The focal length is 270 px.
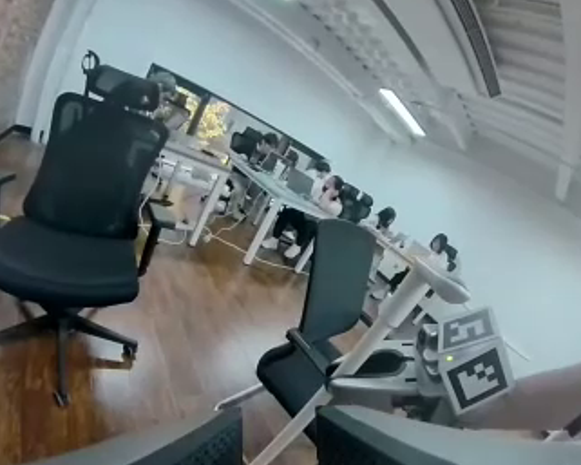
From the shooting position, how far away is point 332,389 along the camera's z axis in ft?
0.891

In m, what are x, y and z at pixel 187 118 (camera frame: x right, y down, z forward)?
(-1.210, -1.386, 3.065)

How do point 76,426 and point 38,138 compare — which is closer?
point 76,426

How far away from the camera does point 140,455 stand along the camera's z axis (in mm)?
57

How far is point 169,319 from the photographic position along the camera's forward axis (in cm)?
139.9

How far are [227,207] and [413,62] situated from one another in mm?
3120

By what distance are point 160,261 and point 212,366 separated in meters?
0.932

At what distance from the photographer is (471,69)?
7.400 ft

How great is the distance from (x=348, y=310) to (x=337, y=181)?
2054 mm

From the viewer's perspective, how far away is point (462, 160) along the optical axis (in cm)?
426.9

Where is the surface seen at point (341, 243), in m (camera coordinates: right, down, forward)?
(0.168, 0.034, 0.897)

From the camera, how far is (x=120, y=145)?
3.427ft

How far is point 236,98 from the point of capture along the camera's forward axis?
3.789 m

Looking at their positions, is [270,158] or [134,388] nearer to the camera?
[134,388]

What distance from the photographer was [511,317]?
320.2 cm

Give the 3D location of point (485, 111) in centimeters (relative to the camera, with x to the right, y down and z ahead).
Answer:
(272.5, -175.9, 329.7)

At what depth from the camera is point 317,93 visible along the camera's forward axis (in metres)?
4.393

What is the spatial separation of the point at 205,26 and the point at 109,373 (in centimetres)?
393.5

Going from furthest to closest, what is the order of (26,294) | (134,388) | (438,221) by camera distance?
(438,221), (134,388), (26,294)

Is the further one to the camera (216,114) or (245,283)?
(216,114)

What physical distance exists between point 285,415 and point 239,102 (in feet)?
12.975

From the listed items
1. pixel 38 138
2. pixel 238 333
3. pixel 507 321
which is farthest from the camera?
pixel 507 321

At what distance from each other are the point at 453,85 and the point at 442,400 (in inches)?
139.03
